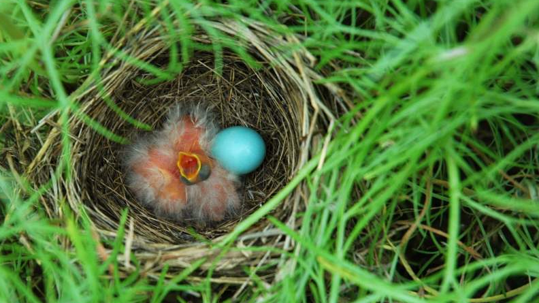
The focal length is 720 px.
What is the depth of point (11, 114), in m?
0.286
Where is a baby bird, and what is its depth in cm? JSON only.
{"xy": [182, 170], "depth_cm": 32.4}
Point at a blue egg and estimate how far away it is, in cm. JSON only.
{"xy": [239, 150], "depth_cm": 31.8}
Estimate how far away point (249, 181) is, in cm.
34.2
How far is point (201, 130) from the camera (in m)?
0.336
